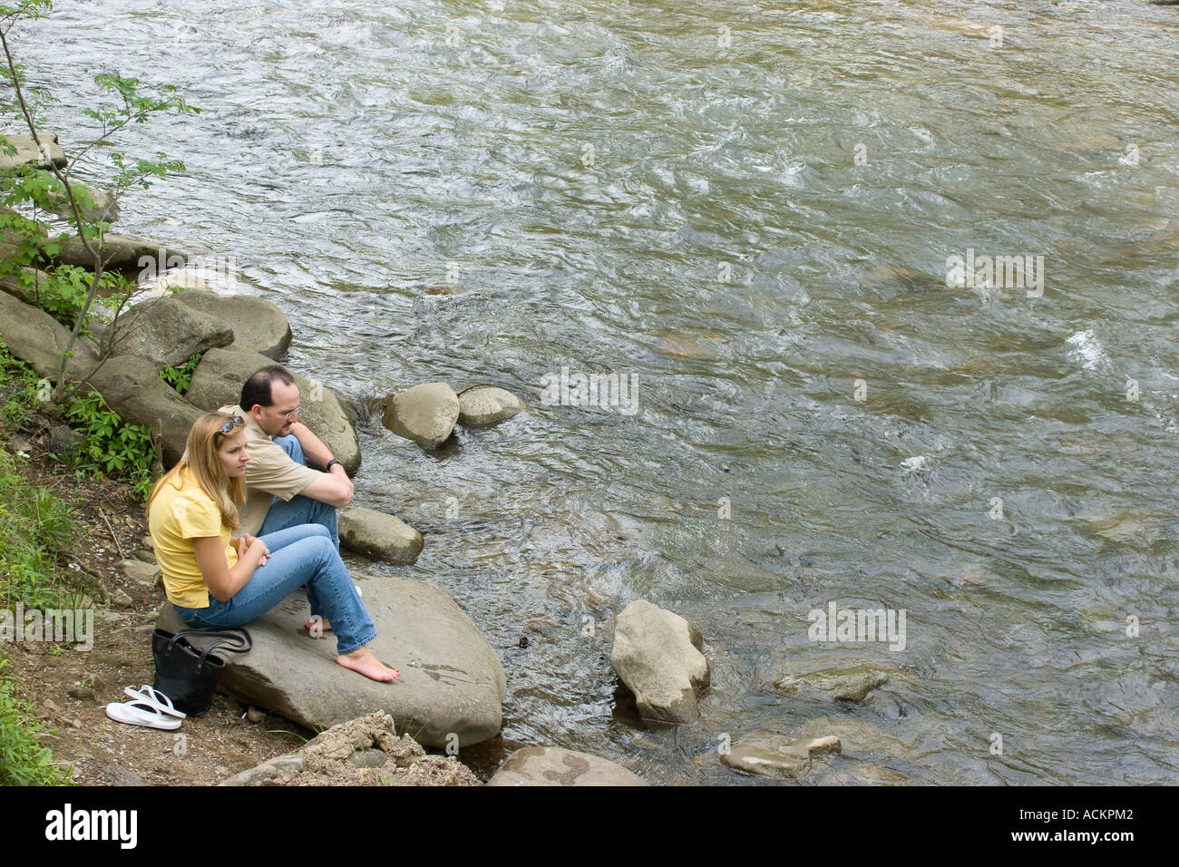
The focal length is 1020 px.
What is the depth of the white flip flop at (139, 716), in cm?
469.1
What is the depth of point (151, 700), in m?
4.781
